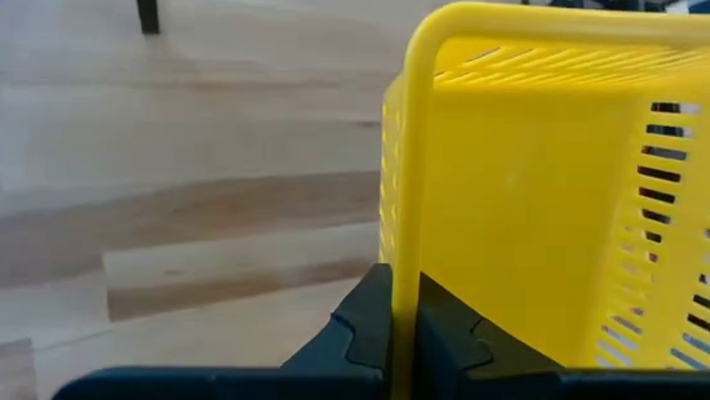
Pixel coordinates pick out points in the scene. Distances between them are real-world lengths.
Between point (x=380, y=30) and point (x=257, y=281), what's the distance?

Around 24.7 cm.

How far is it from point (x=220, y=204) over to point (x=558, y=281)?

Around 22.8 cm.

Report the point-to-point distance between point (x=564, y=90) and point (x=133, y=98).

Around 26.7 cm.

